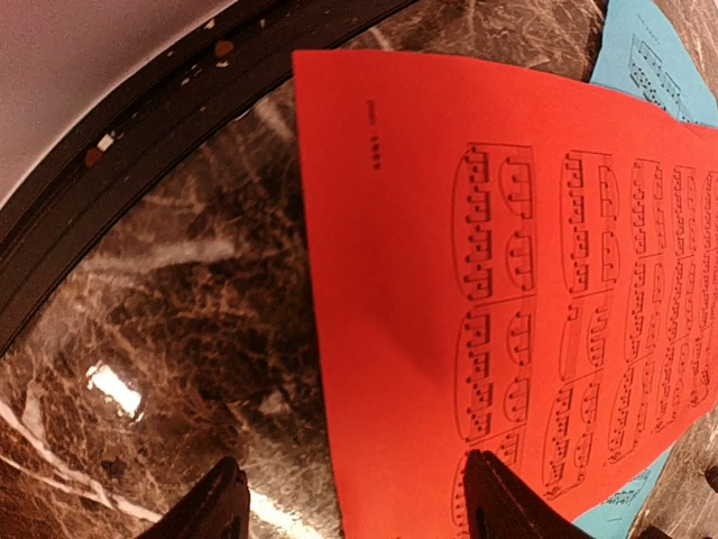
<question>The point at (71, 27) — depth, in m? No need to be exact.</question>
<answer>About 0.07 m.</answer>
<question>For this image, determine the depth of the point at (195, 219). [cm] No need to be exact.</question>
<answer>About 9 cm.</answer>
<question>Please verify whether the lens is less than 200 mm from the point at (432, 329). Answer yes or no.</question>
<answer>Yes.</answer>
